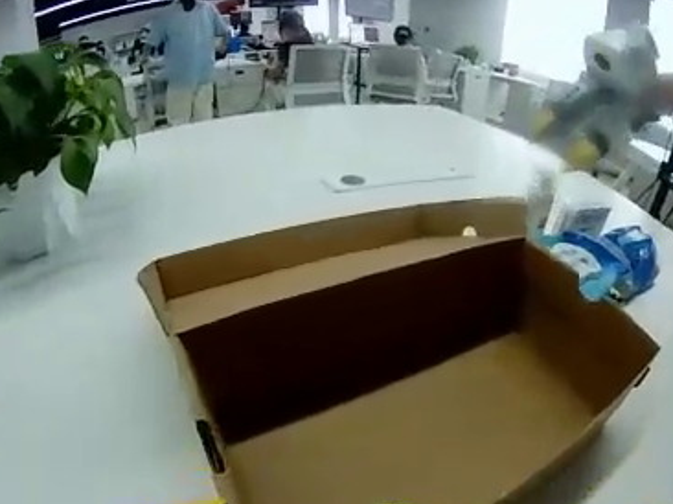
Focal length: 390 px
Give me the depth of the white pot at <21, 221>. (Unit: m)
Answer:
0.387 meters
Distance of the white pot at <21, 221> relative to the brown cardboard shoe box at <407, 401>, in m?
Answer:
0.507 meters
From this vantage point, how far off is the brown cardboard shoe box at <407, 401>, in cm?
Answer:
26.3 centimeters
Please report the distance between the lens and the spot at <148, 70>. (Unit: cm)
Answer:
240.3 centimeters
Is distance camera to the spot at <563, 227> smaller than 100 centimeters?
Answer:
yes
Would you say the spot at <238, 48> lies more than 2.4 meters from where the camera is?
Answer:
yes
